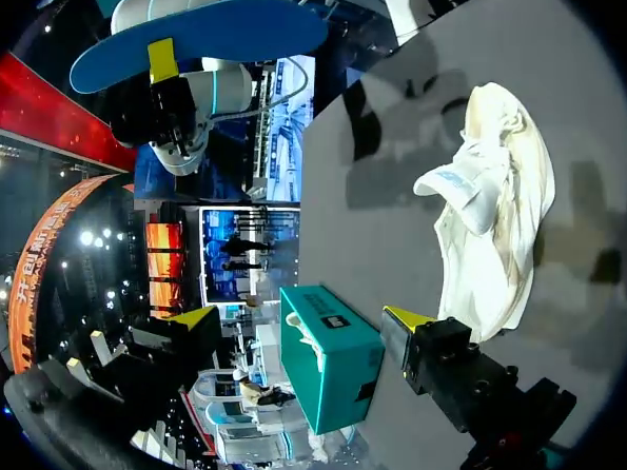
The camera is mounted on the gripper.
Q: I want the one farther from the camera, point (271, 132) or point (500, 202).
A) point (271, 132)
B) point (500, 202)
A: A
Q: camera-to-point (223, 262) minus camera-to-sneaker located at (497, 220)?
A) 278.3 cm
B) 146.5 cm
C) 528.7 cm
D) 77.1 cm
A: C
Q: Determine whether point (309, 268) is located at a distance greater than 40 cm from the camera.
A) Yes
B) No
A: A
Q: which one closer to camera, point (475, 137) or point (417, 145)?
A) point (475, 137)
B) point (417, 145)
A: A
